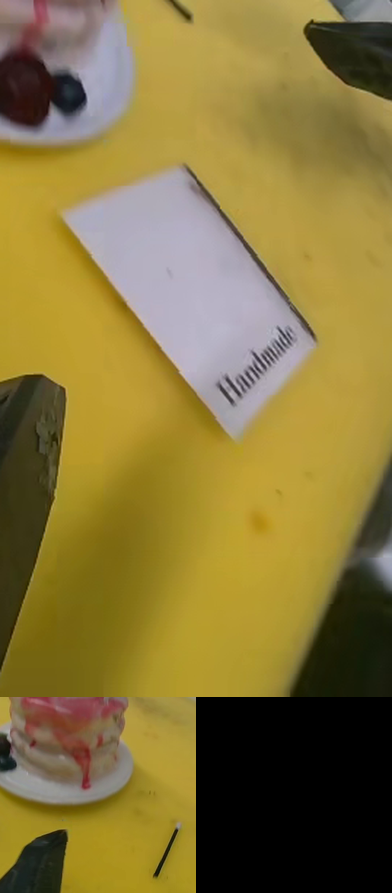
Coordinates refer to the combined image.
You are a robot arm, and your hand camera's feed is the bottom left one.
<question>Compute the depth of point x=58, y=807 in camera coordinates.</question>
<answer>approx. 7.3 in</answer>
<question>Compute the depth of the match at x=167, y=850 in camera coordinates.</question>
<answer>approx. 6.5 in</answer>
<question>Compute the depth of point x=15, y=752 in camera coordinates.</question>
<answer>approx. 7.6 in</answer>
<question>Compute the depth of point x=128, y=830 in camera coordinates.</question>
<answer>approx. 6.9 in</answer>
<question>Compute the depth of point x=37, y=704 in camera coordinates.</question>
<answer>approx. 6.3 in</answer>
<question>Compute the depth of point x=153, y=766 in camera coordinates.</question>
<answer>approx. 9.4 in</answer>
